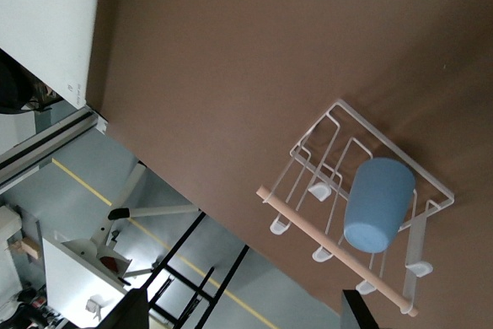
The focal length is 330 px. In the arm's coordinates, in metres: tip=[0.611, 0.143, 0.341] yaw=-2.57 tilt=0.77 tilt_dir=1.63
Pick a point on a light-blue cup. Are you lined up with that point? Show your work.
Light-blue cup: pixel (379, 203)
Where the gripper would land if lowered vertically: (376, 48)
Gap right in the picture ~ 0.052 m
Gap up in the picture ~ -0.131 m
Picture right, in the arm's axes = (cos(yaw), sin(yaw)) = (cos(-2.57), sin(-2.57)) = (-0.841, -0.541)
Picture up, in the arm's axes = (-sin(yaw), cos(yaw)) = (0.541, -0.841)
Move = gap right * picture right + gap up * picture up = 0.052 * (-0.841, -0.541) + (-0.131) * (0.541, -0.841) = (-0.115, 0.082) m
New position = tip + move = (0.611, 0.143) + (-0.115, 0.082) = (0.496, 0.225) m
Distance to move = sqrt((-0.115)**2 + 0.082**2) = 0.141 m
Lined up (within 0.02 m)? 0.141 >= 0.02, so no
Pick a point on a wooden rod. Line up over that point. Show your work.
Wooden rod: pixel (332, 249)
Where the gripper would land if lowered vertically: (376, 48)
Gap right in the picture ~ 0.016 m, ignoring height (the point only appears left of the landing spot because of the viewpoint)
Gap up in the picture ~ -0.178 m
Picture right, in the arm's axes = (cos(yaw), sin(yaw)) = (cos(-2.57), sin(-2.57)) = (-0.841, -0.541)
Picture up, in the arm's axes = (-sin(yaw), cos(yaw)) = (0.541, -0.841)
Move = gap right * picture right + gap up * picture up = 0.016 * (-0.841, -0.541) + (-0.178) * (0.541, -0.841) = (-0.110, 0.141) m
New position = tip + move = (0.611, 0.143) + (-0.110, 0.141) = (0.501, 0.284) m
Distance to move = sqrt((-0.110)**2 + 0.141**2) = 0.179 m
Lined up before the move (within 0.02 m)? 0.179 >= 0.02, so no
